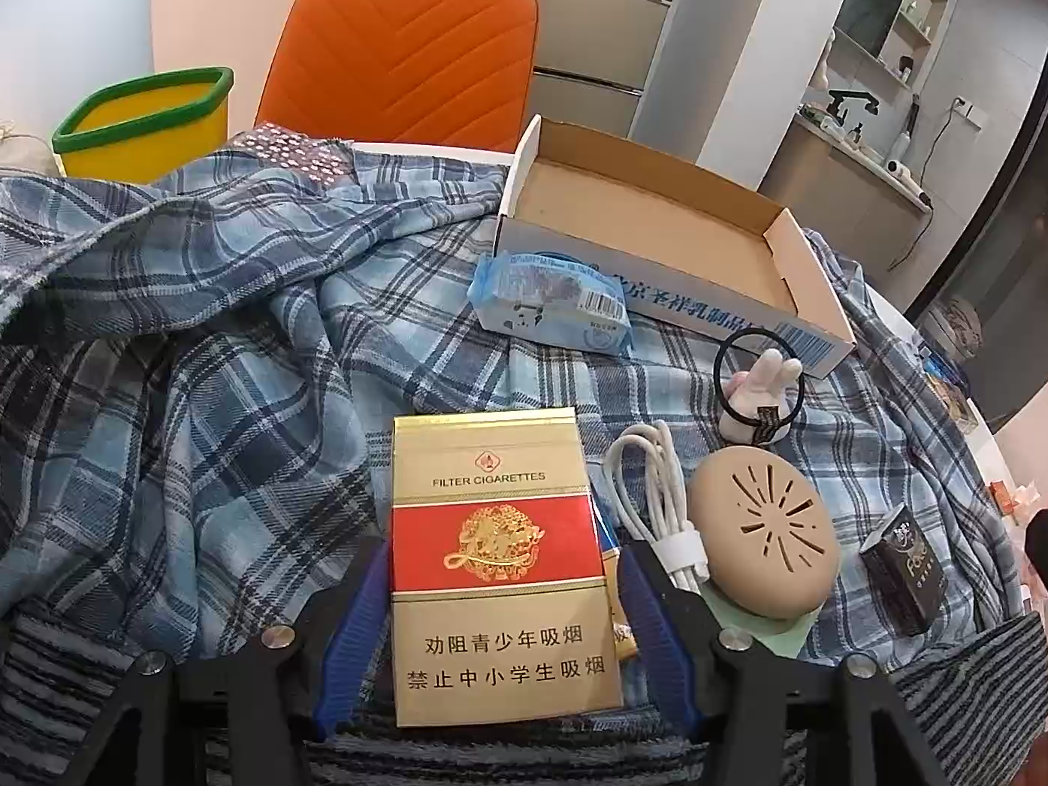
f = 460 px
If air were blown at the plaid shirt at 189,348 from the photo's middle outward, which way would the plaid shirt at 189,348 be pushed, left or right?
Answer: left
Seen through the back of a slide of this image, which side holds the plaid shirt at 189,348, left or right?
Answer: right
